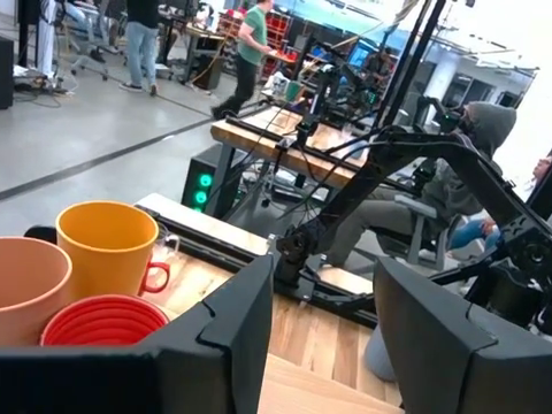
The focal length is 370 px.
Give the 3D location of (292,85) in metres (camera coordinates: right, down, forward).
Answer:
(0.107, -0.756, 2.325)

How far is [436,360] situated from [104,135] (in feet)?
13.306

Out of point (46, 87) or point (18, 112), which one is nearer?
point (18, 112)

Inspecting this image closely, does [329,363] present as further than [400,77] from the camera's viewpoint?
No

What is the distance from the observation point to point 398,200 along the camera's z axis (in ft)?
6.787

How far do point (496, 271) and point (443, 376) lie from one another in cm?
71.4

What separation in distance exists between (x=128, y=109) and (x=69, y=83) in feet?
2.674

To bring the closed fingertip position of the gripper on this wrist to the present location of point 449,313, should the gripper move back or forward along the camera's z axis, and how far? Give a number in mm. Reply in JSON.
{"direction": "back", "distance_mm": 41}

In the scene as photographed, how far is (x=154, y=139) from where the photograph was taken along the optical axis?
3.977 m

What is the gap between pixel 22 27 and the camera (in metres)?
4.034

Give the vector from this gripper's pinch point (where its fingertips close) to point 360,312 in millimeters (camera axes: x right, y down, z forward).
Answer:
(165, 205, 676)

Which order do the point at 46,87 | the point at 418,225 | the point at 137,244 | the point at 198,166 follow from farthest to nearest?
the point at 46,87 > the point at 198,166 > the point at 418,225 > the point at 137,244

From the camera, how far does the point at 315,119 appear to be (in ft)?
6.718

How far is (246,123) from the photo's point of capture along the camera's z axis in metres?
1.978

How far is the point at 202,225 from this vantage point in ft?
2.983

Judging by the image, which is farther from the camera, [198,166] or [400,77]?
[198,166]

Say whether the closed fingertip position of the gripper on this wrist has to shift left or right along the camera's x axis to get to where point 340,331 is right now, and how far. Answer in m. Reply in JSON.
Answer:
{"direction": "right", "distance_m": 0.115}

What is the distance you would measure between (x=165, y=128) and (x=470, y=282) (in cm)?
414.4

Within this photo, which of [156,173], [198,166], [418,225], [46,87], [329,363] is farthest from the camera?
[46,87]

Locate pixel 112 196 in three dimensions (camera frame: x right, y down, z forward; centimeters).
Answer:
(-117.8, -7.8, 274.3)

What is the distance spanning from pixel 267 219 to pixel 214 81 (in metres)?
3.994

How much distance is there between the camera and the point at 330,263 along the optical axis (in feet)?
2.935

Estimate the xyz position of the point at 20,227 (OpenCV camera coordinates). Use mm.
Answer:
(-1434, 114, 2150)

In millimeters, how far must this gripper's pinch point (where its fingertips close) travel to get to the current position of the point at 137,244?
310

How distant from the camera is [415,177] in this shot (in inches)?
81.37

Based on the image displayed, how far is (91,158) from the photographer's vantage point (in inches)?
125.66

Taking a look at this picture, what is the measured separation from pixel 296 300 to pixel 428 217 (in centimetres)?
150.2
